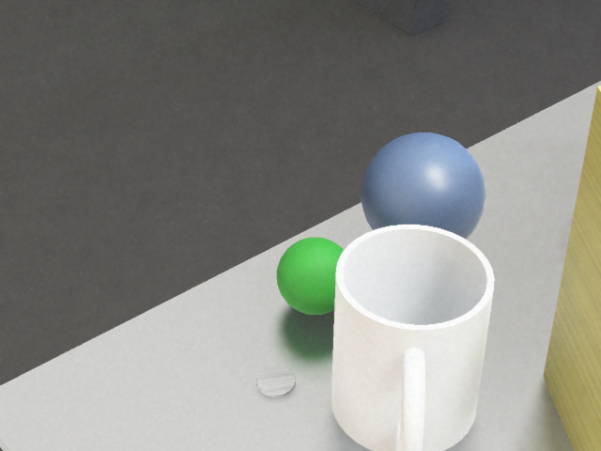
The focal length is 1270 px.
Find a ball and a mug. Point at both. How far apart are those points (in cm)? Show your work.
Ball: at (309, 274), depth ~ 63.4 cm
Mug: at (409, 354), depth ~ 53.8 cm
Gap across the image ~ 5.1 cm
Depth gap = 63.4 - 53.8 = 9.6 cm
Straight-line distance = sqrt(gap across the image**2 + depth gap**2) = sqrt(5.1**2 + 9.6**2) = 10.9 cm
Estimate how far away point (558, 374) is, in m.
0.604
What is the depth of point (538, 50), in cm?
242.6
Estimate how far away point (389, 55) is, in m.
2.405
